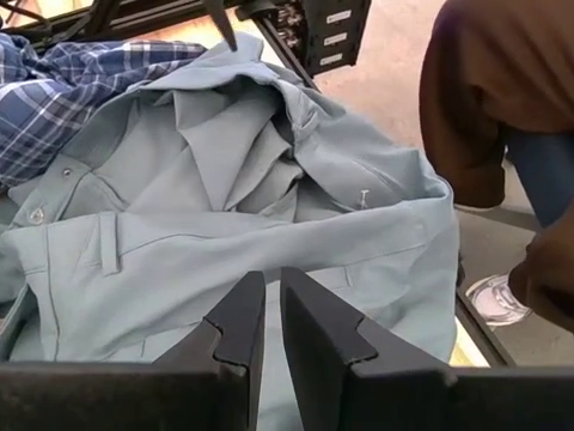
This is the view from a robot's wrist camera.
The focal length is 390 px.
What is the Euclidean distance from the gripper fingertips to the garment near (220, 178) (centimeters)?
~20.5 cm
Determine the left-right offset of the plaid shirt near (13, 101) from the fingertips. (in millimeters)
185 mm to the left
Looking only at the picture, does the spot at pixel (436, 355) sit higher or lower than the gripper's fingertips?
lower
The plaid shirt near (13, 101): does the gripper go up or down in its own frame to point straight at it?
up
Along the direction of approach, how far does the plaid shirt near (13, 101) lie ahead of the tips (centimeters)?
~21.0 cm
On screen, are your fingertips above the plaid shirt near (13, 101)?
no
